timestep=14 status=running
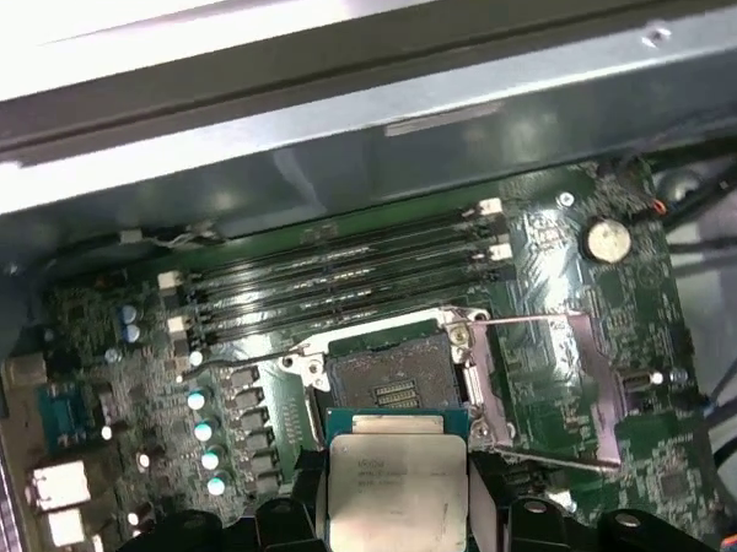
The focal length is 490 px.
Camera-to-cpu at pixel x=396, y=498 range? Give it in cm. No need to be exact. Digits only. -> 15
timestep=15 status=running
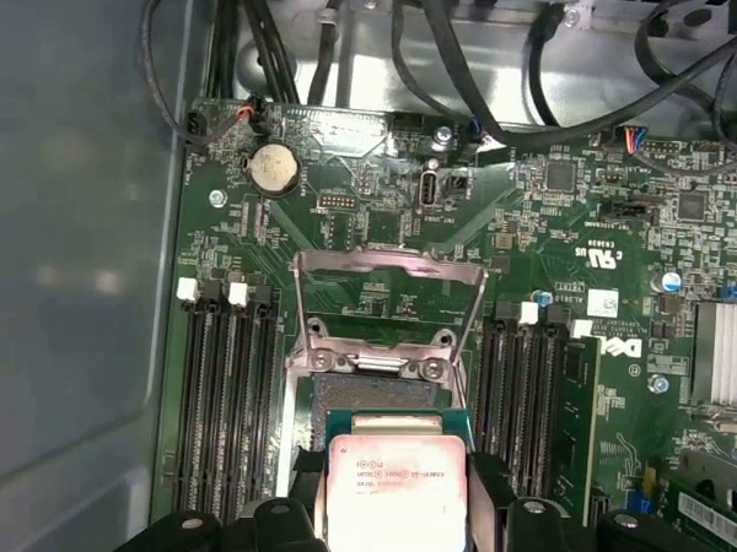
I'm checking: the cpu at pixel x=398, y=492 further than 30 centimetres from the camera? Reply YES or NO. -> NO
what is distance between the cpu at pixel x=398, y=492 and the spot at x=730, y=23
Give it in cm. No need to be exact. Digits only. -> 20
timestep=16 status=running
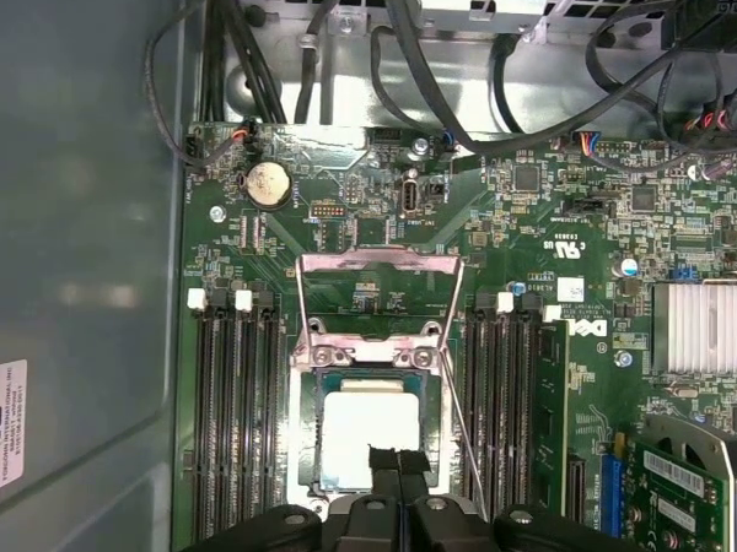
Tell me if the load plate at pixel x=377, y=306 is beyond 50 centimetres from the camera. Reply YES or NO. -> NO
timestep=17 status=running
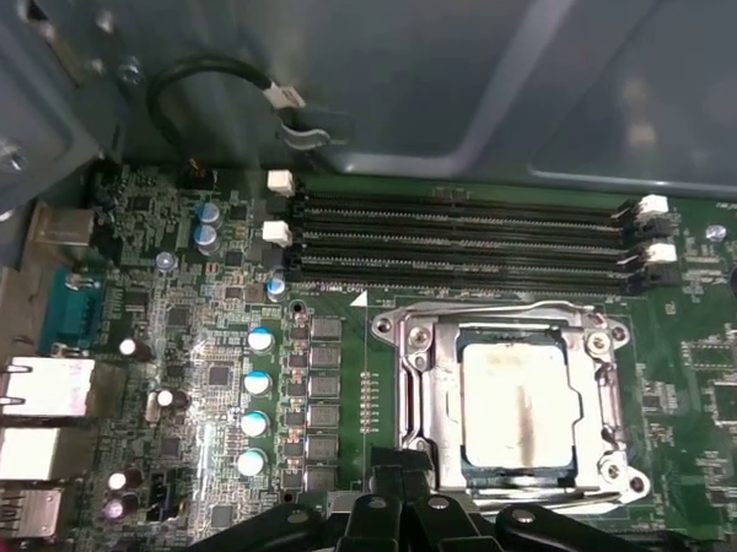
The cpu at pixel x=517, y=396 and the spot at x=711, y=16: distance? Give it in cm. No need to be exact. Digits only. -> 13
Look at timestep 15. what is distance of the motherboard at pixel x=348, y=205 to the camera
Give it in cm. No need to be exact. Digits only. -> 21
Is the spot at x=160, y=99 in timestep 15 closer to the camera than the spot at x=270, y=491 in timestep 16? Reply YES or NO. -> YES
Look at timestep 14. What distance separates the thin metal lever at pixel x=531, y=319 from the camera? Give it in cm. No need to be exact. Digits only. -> 23
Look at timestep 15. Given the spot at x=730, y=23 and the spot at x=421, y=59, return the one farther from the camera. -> spot at x=421, y=59
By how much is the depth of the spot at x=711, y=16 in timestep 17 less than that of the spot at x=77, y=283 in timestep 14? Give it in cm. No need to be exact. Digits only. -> 11
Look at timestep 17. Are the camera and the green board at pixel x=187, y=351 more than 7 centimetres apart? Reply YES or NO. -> YES
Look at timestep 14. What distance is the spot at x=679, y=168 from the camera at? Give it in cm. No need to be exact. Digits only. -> 25
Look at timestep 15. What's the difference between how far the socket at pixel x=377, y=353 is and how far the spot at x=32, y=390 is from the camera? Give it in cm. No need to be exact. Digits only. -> 7
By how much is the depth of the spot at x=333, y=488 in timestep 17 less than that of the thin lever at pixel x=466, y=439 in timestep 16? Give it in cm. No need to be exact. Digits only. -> 6
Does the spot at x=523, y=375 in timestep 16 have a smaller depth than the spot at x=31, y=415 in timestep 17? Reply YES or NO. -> NO
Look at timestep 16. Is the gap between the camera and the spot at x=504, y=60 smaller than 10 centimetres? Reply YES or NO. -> NO
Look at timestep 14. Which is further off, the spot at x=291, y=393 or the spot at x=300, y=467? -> spot at x=291, y=393
